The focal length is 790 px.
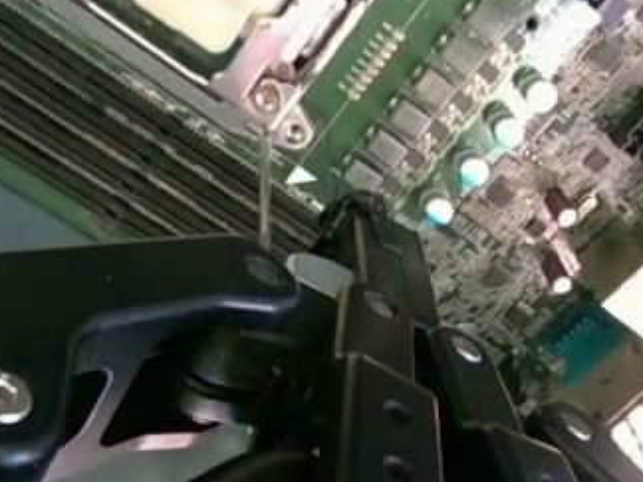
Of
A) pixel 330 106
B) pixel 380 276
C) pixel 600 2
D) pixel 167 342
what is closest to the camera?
pixel 167 342

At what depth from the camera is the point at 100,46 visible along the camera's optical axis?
21.2cm

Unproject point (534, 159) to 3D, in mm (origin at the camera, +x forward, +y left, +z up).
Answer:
(226, -61, 23)

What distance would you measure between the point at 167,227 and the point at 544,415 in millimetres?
144

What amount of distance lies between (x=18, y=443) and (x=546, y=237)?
193 millimetres

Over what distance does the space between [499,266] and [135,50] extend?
0.122 m

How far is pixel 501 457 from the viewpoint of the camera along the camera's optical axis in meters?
0.096

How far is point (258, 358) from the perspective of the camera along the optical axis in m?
0.110

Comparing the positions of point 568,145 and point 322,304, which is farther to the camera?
point 568,145

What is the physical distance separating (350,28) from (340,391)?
0.437 feet

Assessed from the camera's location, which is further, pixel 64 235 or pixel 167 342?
pixel 64 235

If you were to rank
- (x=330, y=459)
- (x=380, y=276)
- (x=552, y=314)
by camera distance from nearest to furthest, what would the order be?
1. (x=330, y=459)
2. (x=380, y=276)
3. (x=552, y=314)

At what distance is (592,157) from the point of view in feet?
0.737

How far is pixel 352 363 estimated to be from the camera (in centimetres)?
10.0

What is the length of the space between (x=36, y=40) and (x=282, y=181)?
76mm

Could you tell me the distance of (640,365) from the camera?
0.737ft

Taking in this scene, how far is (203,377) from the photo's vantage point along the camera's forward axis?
0.110 m

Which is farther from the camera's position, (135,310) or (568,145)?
(568,145)

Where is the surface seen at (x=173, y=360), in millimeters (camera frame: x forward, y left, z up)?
(108, 21, -17)

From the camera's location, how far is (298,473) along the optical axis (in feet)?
0.283

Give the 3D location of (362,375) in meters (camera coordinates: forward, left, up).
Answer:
(0.097, -0.005, -0.017)

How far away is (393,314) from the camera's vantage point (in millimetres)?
123
